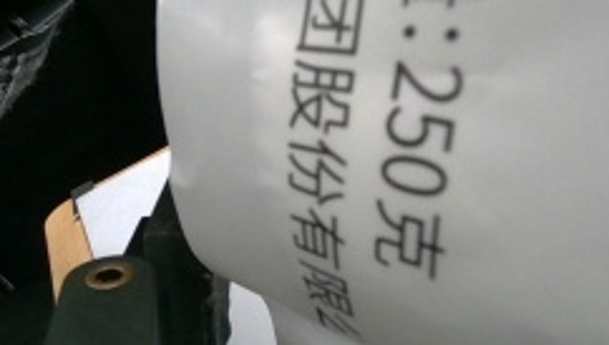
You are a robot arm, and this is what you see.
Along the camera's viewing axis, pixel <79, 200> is 43cm out.
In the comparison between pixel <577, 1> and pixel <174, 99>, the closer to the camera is pixel <577, 1>.
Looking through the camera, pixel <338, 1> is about 6cm away.
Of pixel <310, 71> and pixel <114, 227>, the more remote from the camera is pixel <114, 227>.
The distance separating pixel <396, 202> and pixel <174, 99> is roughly 3cm.
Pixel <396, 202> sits 6cm from the camera.
